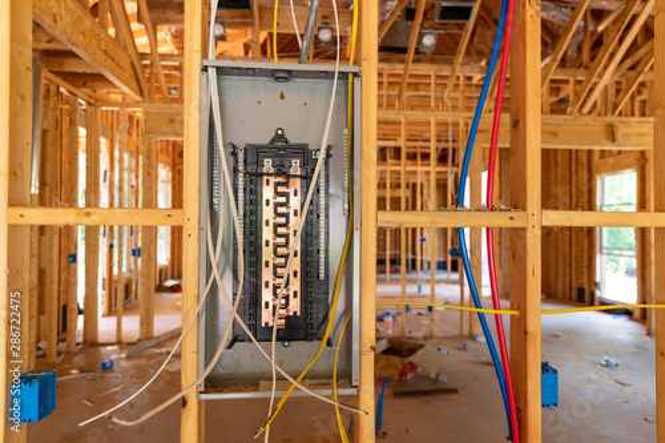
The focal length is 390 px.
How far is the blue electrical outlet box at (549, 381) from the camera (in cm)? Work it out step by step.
Endpoints: (547, 361), (547, 407)
True size ~ 15.0 cm
Size in pixels = 407 - 361 = 46 px
Distance = focal length * true size / size in pixels = 390 * 15.0 / 46 = 127.2 cm
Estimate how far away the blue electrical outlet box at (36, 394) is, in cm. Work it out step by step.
Endpoints: (34, 372), (34, 422)
True size ~ 14.9 cm
Size in pixels = 422 - 372 = 50 px
Distance = focal length * true size / size in pixels = 390 * 14.9 / 50 = 116.2 cm
